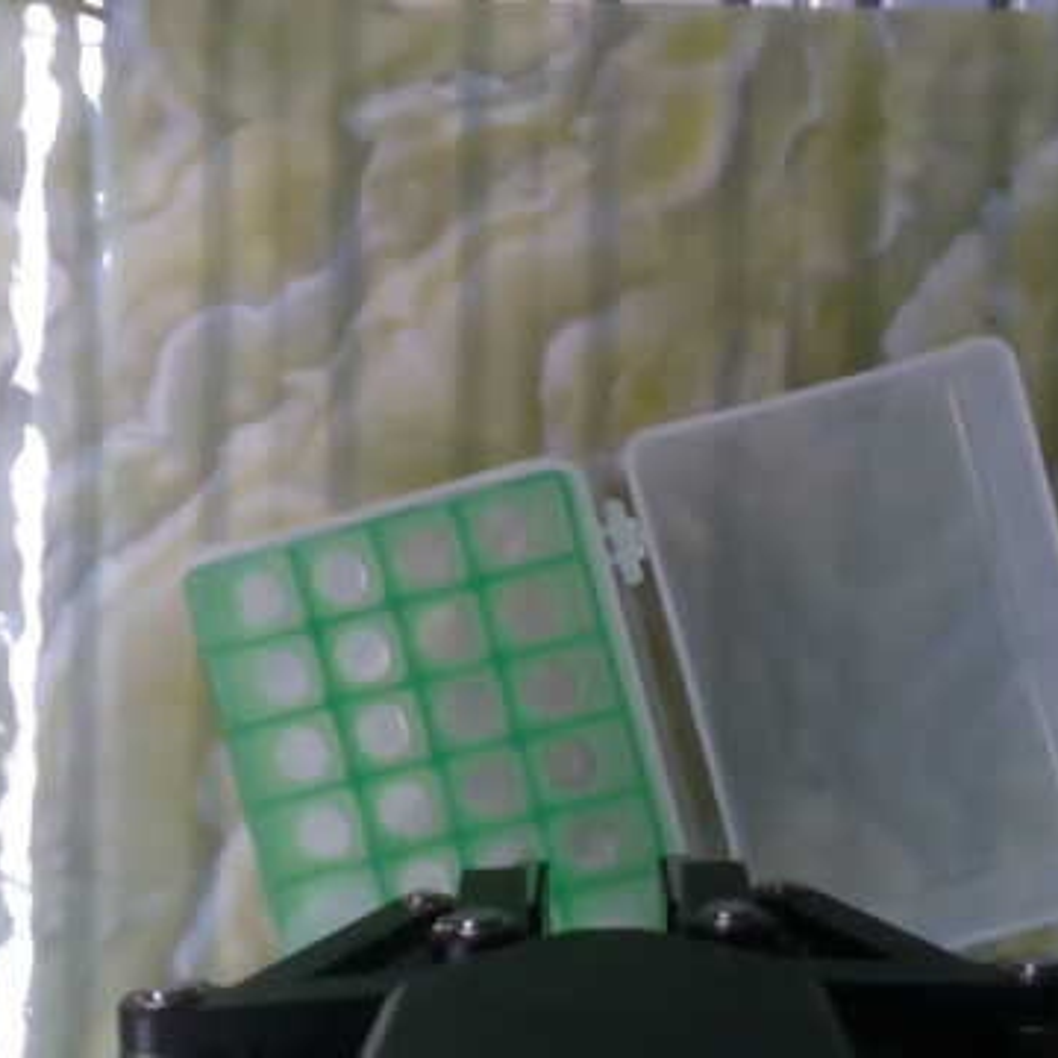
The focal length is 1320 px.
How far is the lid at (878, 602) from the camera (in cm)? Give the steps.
Physical size ~ 17.5 cm
Edge pixels: (819, 389), (973, 941)
Apparent size = sqrt((973 - 819)**2 + (941 - 389)**2) = 573 px
Depth = focal length * physical size / apparent size = 1320 * 17.5 / 573 = 40.3 cm
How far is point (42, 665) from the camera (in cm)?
41.9
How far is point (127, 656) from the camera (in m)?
0.417
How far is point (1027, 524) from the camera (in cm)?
40.3
